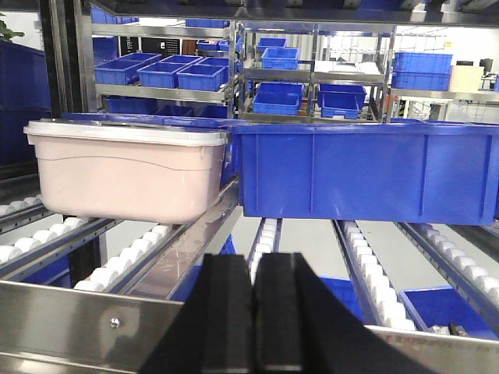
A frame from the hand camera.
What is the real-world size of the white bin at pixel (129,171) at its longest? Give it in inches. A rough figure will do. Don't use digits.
eleven inches
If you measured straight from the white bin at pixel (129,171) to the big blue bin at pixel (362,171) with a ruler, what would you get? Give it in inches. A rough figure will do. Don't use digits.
fifteen inches
